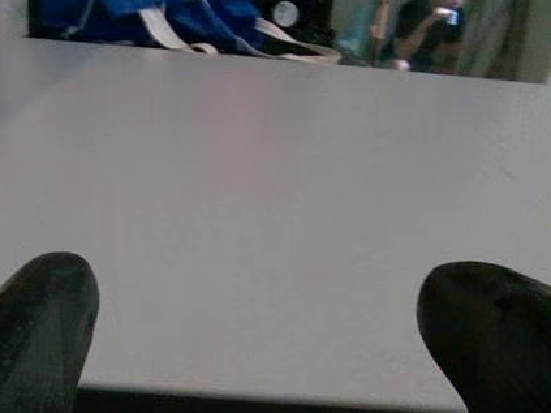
Prompt: Along the viewing direction, how far away is pixel column 68, row 348?
Response: ~3.3 in

Prompt: dist pixel column 522, row 170 to pixel column 266, row 60?
Response: ~14.8 in

Prompt: At what distance from the camera does pixel column 522, row 170 appear?
Response: ~17.3 in

Prompt: How far is pixel column 242, row 28 from where the picture was taken?
Response: ~37.7 in

